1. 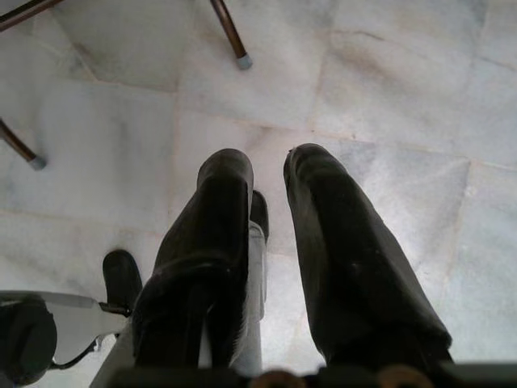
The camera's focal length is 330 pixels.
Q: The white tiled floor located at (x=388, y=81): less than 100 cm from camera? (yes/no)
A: Yes.
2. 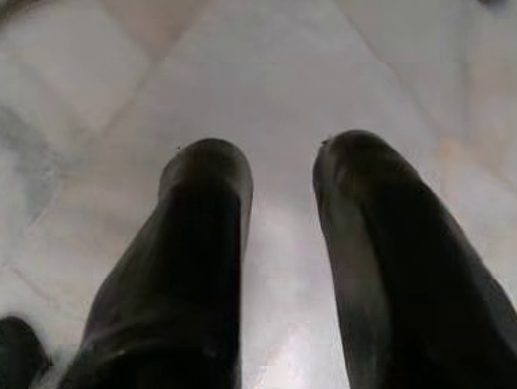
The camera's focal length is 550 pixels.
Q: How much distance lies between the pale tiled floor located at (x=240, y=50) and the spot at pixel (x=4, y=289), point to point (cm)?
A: About 41.1 cm.
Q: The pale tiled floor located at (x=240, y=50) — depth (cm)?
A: About 68.5 cm.
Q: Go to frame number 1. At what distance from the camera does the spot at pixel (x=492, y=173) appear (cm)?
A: About 64.5 cm.
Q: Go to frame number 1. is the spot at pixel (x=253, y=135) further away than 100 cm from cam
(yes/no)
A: No.
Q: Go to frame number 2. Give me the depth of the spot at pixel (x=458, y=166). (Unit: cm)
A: About 68.7 cm.
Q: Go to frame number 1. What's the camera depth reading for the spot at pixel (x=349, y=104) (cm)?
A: About 64.8 cm.
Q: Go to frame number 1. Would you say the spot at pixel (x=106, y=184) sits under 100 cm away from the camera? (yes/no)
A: Yes.
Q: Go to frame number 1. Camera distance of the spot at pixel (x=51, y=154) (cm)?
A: About 66.9 cm.
